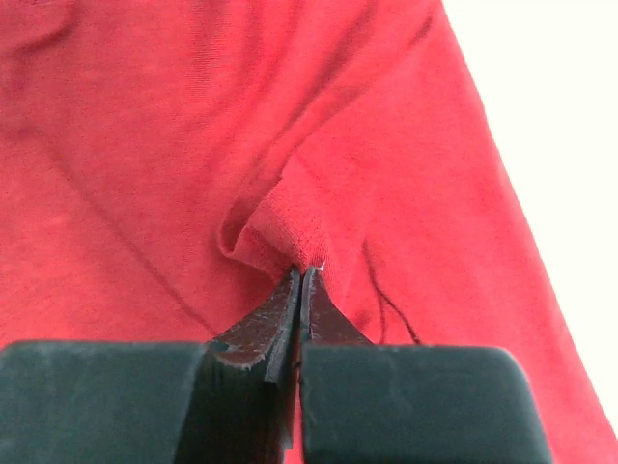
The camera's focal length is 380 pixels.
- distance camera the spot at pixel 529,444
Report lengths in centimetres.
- 2.9 cm
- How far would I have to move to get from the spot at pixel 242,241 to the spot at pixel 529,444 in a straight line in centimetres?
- 13.2 cm
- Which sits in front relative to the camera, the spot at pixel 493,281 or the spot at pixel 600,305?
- the spot at pixel 493,281
